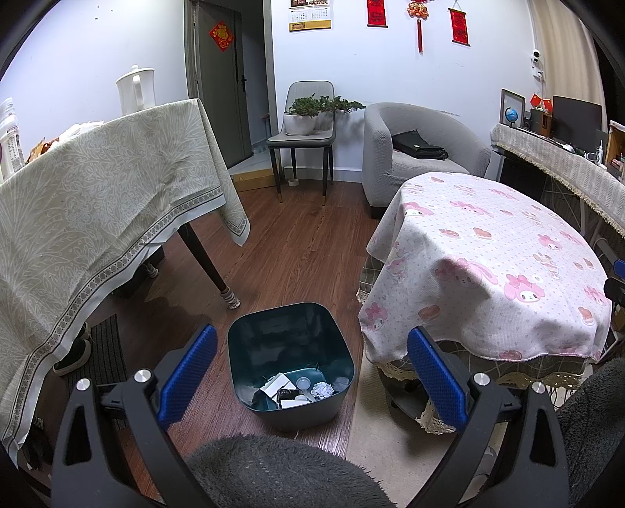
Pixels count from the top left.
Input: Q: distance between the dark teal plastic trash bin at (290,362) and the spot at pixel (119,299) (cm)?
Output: about 93.7 cm
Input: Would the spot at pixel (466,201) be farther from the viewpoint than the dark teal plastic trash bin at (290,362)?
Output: no
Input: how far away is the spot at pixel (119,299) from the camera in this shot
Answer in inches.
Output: about 35.6 in
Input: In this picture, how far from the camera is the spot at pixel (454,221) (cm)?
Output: about 30.9 cm
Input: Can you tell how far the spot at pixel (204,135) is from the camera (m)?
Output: about 0.472 m
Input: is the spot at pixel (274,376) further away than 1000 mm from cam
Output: no
